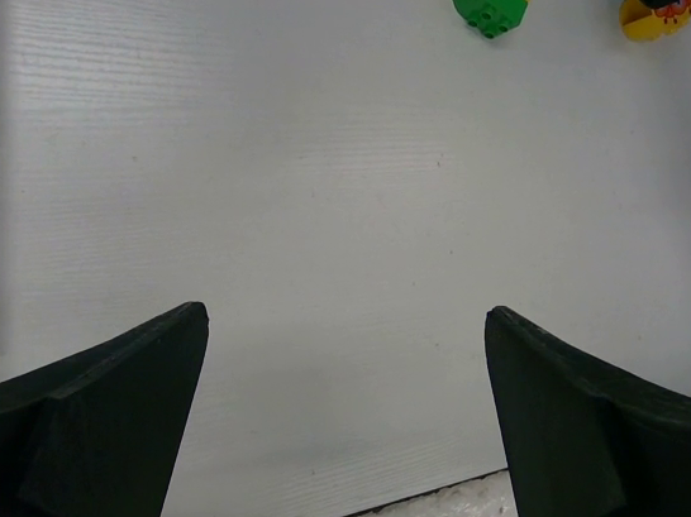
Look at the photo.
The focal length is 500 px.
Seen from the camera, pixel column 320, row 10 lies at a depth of 33 centimeters.
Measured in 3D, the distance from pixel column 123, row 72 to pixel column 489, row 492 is 42 centimeters.
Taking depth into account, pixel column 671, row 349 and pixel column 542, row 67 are 31 centimeters apart.
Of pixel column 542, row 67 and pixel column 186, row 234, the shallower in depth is pixel column 186, row 234.
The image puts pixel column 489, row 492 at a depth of 42 centimeters.
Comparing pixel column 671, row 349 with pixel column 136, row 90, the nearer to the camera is pixel column 136, row 90.
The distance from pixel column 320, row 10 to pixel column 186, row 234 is 17 centimeters.
